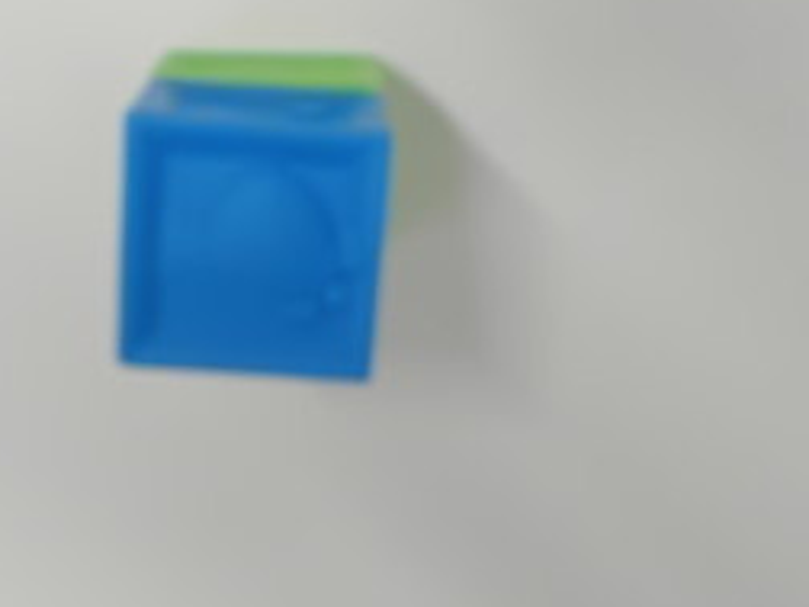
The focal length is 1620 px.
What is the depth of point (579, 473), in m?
0.462
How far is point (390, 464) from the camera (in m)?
0.460
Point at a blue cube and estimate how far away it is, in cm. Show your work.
Position in the image: (258, 181)
Endpoints: (127, 218), (383, 235)
Apparent span = sqrt((383 - 127)^2 + (235 - 218)^2) = 257 px
Real span ≈ 5.3 cm
Distance = focal length * real span / apparent span = 1620 * 5.3 / 257 = 33.4 cm
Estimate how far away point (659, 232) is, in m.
0.442
